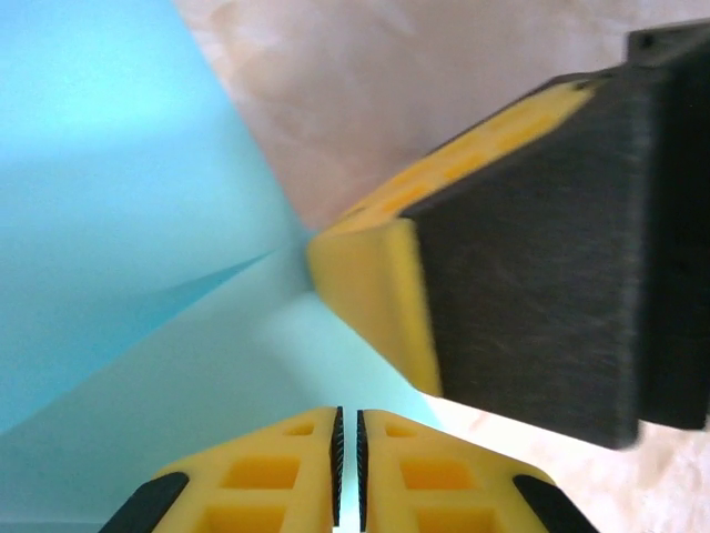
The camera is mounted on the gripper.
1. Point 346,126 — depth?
4.5 in
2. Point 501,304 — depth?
2.7 in
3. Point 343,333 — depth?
4.4 in
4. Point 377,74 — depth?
4.7 in
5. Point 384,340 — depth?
3.3 in
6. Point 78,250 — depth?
3.3 in
